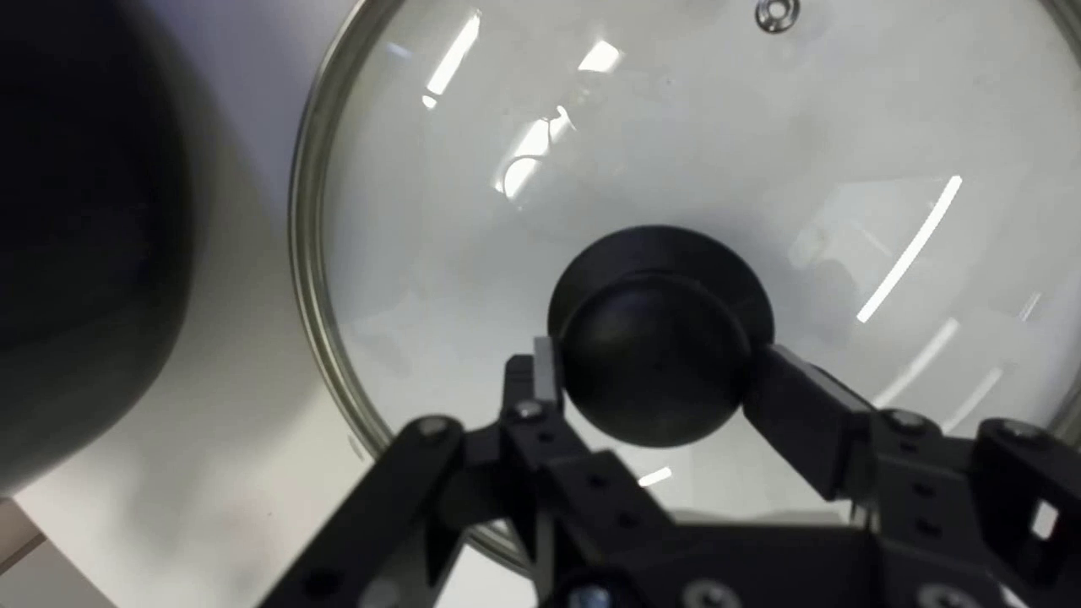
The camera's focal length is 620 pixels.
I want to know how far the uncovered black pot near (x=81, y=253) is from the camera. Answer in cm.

16.7 centimeters.

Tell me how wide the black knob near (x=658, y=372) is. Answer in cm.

5.8 centimeters.

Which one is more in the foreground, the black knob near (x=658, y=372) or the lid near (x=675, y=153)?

The black knob.

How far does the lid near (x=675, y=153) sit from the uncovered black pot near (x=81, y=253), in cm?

16.8 centimeters.

